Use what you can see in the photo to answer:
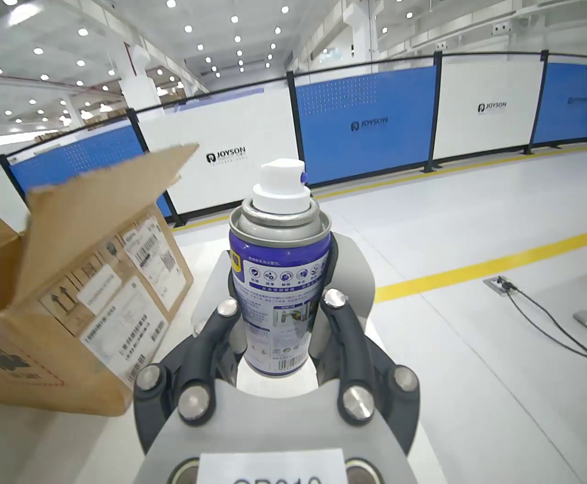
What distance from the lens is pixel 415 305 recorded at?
3.375 ft

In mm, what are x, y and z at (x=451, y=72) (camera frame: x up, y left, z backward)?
(1771, -1721, -2126)

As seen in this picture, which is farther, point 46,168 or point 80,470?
point 46,168

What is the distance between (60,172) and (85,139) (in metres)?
0.427

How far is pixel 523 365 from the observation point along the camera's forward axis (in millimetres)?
720

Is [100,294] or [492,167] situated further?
[492,167]

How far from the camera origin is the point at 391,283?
117.4 centimetres

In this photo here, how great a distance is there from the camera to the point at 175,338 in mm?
328

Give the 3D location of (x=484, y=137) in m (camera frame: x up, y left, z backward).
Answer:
(1.255, -2.378, -2.495)

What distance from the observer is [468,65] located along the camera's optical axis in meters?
2.099

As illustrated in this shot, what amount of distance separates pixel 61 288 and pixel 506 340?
1274 millimetres

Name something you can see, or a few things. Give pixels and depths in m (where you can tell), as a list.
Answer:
- box (91, 292): 0.221 m
- upright purple spray can (280, 266)

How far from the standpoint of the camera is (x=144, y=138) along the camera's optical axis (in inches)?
81.34

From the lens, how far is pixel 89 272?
221 mm

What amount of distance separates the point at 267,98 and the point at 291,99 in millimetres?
234

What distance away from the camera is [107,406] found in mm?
234

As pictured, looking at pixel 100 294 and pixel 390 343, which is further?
pixel 390 343

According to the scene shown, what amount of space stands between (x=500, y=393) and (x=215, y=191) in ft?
8.257
